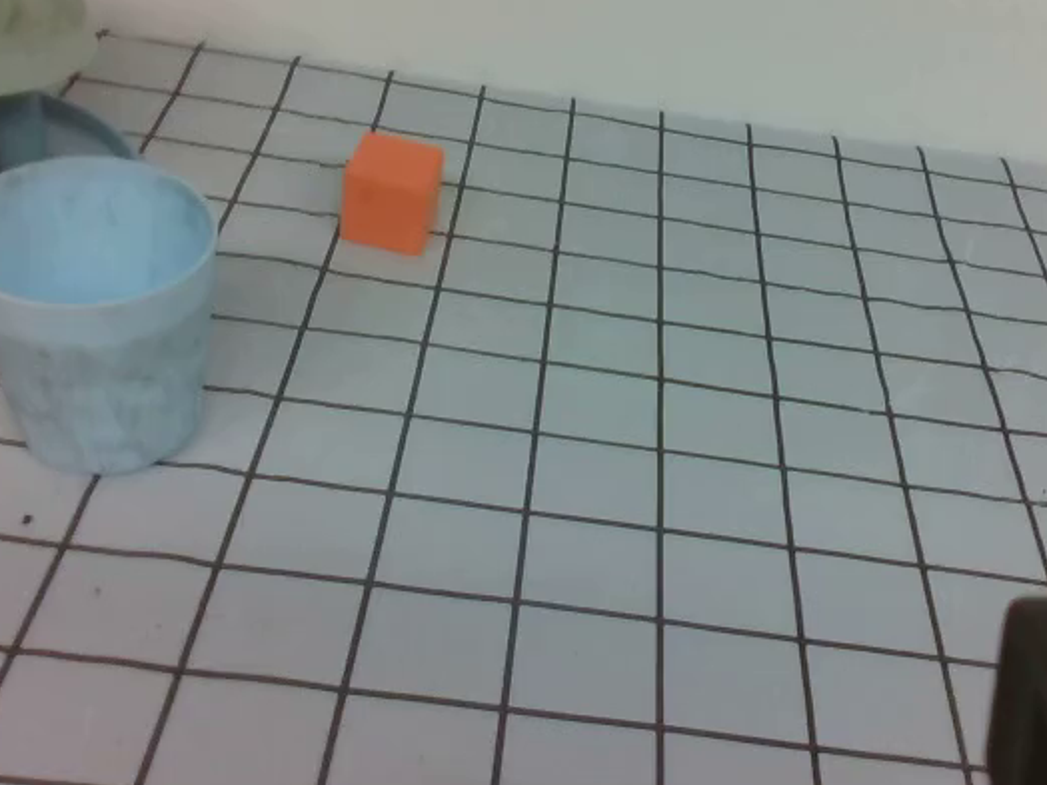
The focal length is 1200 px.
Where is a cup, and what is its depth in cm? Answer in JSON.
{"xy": [94, 338], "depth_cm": 31.6}
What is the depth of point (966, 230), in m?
0.52
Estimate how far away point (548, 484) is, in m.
0.37
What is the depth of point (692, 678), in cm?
33.2
